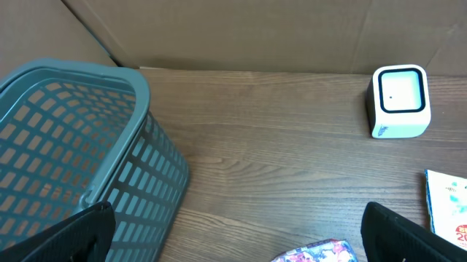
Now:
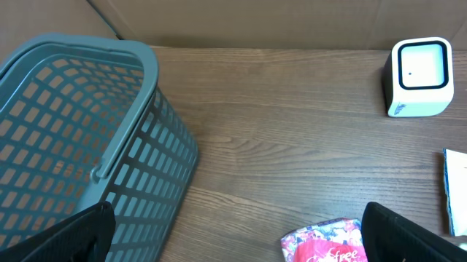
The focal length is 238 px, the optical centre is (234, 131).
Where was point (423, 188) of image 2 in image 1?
[408, 208]
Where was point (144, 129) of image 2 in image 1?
[134, 154]
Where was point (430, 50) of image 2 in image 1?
[407, 76]
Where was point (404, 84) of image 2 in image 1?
[385, 108]
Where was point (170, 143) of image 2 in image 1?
[160, 166]
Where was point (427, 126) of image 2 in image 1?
[409, 147]
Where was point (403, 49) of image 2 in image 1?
[383, 75]
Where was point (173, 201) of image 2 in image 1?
[163, 224]
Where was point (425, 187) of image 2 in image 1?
[409, 207]
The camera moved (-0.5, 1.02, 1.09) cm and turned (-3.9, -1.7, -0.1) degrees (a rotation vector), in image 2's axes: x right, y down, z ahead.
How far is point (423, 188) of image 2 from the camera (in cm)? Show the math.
In image 1: (408, 208)
Lens distortion: small
With the camera's turn undone = (408, 208) rotated by (3.9, 1.7, 0.1) degrees = (415, 192)
Shift in x = 415 - 423 = -8 px, too small to triangulate
Depth ≈ 40.3 cm
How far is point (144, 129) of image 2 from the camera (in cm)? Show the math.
In image 1: (134, 154)
Lens distortion: small
With the camera's turn undone = (134, 154) rotated by (3.9, 1.7, 0.1) degrees = (143, 137)
Shift in y = 137 - 129 = 8 px, too small to triangulate
Depth ≈ 30.7 cm
